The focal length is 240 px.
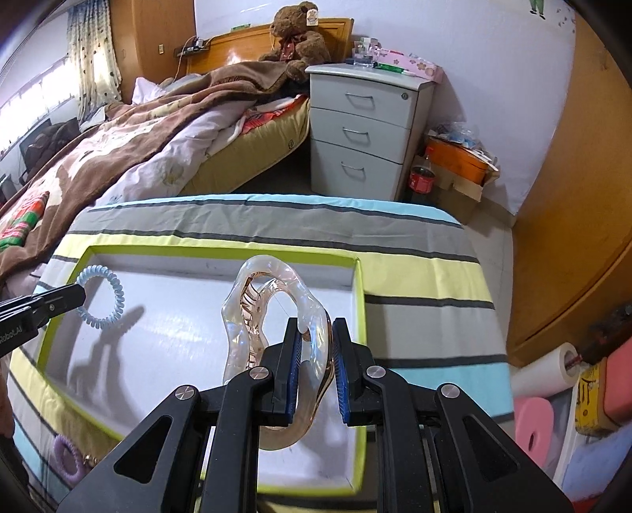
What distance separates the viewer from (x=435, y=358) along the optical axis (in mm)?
153

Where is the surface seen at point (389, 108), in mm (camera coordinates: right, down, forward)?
(239, -502, 635)

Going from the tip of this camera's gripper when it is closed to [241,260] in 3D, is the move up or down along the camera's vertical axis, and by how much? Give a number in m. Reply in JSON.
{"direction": "up", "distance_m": 0.040}

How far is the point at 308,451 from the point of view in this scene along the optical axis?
0.117m

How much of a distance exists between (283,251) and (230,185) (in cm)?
64.0

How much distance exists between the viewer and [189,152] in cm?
51.1

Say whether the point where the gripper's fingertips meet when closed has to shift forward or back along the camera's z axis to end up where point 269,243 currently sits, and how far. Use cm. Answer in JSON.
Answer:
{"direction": "forward", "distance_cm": 9.1}

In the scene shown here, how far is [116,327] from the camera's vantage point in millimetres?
156

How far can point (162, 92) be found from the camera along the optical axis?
3.357 feet

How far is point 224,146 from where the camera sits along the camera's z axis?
0.635m

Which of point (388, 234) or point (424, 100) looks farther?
point (424, 100)

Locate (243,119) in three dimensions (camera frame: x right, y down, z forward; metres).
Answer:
(-0.240, -0.489, 0.689)

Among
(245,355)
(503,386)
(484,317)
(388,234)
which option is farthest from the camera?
(388,234)

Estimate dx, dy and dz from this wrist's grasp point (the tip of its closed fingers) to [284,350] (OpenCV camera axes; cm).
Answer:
(-1.2, -0.4, -4.1)

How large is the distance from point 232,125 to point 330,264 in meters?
0.728

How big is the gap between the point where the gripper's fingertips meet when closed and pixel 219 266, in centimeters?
10.2

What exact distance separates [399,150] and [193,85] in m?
1.008

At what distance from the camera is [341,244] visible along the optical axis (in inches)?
8.64

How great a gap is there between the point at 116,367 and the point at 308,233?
0.700 feet

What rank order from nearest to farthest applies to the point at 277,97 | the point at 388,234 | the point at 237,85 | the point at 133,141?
the point at 388,234 → the point at 133,141 → the point at 237,85 → the point at 277,97

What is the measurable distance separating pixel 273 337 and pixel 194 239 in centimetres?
13.4

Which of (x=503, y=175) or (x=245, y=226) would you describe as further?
(x=503, y=175)

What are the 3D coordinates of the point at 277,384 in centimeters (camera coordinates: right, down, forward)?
(-1.2, 3.8, 7.1)

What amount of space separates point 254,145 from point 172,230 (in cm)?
60.3

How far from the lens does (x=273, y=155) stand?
796mm

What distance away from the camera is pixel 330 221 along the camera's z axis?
23.7 centimetres

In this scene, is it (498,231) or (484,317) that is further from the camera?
(498,231)
